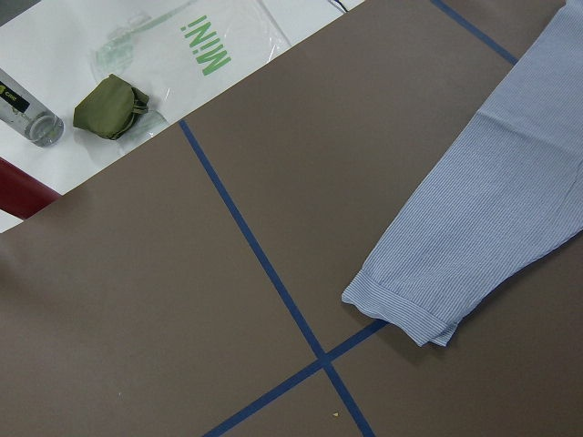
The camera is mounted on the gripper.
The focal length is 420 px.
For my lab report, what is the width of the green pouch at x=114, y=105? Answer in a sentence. It's about 107 mm across.
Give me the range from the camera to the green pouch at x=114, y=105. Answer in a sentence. The camera is 748 mm from the green pouch at x=114, y=105.
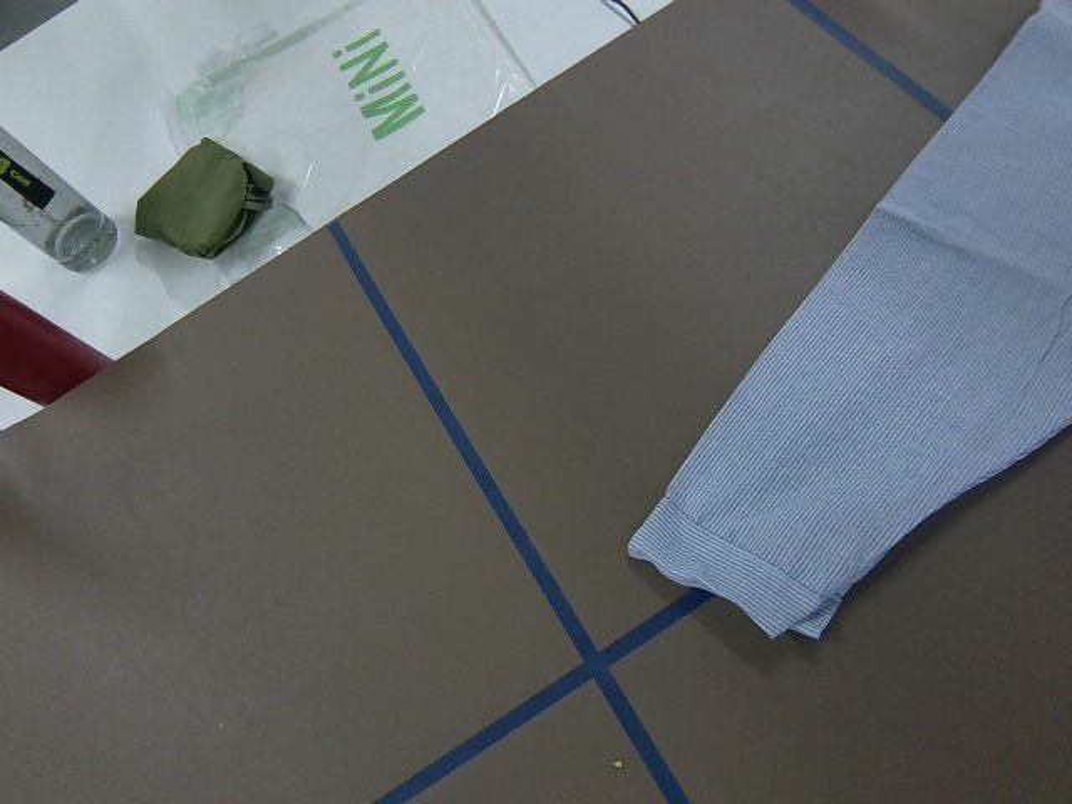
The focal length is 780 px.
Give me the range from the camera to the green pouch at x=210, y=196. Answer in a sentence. The camera is 747 mm from the green pouch at x=210, y=196.
